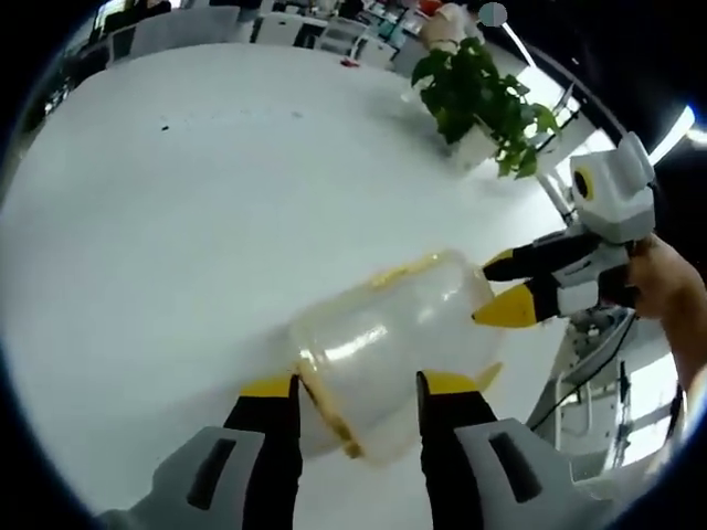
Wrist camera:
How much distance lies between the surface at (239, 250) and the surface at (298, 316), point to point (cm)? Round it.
8
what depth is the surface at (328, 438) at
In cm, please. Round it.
15
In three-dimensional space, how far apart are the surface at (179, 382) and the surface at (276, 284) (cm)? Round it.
12
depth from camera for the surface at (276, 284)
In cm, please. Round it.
19
